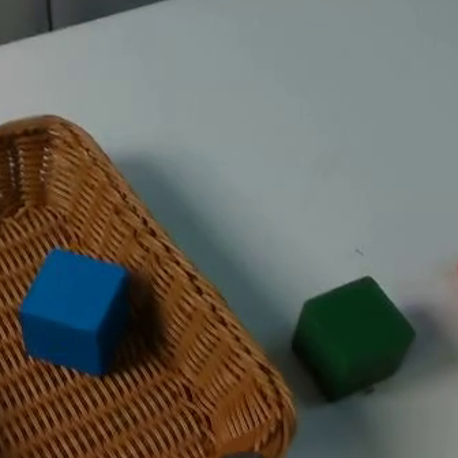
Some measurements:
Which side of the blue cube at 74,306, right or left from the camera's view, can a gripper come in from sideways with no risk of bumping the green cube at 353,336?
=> left
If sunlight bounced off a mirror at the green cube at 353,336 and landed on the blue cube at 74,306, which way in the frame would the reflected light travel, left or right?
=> left
